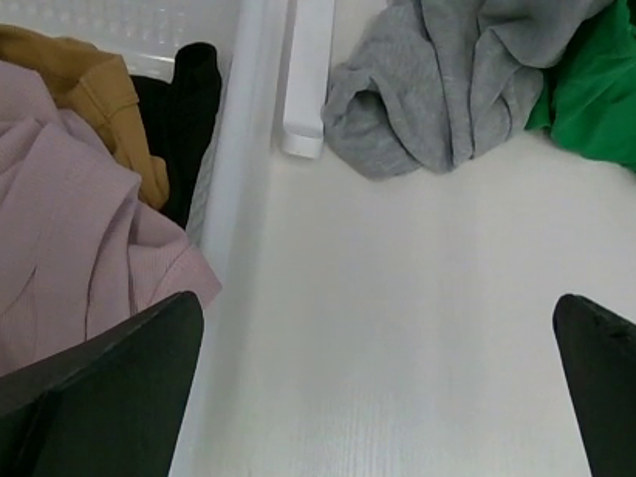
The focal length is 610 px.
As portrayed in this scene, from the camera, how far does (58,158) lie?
0.269 metres

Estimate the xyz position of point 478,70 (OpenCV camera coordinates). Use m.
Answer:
(0.120, -0.126, 0.439)

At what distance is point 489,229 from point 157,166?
0.819 ft

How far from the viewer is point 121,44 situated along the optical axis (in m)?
0.425

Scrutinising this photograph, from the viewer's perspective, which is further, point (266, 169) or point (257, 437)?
point (266, 169)

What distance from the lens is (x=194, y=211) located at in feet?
1.052

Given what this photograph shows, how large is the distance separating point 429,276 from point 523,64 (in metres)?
0.172

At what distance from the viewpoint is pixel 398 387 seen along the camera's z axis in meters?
0.403

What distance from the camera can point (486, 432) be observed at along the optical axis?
15.88 inches

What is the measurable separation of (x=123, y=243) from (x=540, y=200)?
1.061 feet

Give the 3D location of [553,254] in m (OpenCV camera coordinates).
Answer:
(0.183, 0.013, 0.452)

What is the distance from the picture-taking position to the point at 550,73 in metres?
0.439

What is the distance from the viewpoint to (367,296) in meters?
0.418

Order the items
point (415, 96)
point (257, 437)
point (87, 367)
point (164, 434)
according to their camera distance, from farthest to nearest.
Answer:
point (415, 96) → point (257, 437) → point (164, 434) → point (87, 367)

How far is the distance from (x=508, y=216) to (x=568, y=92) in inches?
4.04

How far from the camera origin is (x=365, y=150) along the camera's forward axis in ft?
1.430

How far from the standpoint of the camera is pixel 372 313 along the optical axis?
1.360 ft

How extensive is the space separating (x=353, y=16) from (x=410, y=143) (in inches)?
4.99

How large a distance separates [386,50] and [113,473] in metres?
0.393

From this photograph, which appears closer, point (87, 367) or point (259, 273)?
point (87, 367)

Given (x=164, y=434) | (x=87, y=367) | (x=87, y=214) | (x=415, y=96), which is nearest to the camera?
(x=87, y=367)

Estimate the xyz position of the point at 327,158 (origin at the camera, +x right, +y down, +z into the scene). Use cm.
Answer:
(0.7, -5.8, 44.3)

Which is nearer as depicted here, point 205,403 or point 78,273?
point 78,273
